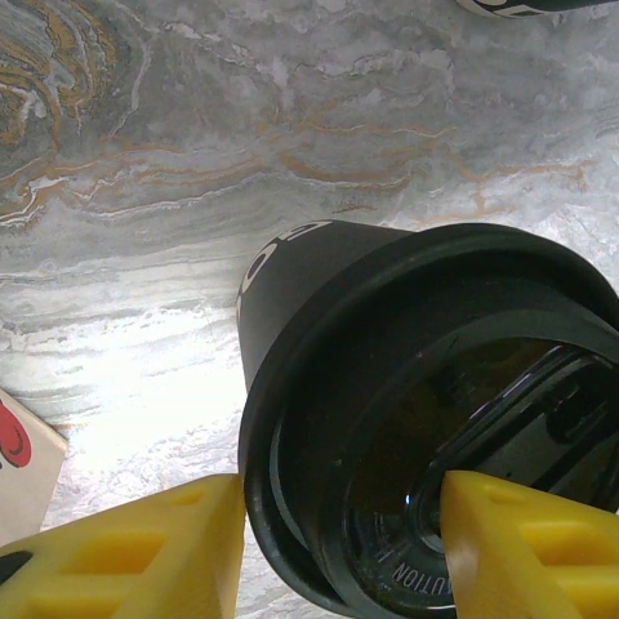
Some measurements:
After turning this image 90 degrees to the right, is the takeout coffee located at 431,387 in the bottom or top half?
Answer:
bottom
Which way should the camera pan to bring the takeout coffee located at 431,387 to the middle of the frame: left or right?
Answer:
right
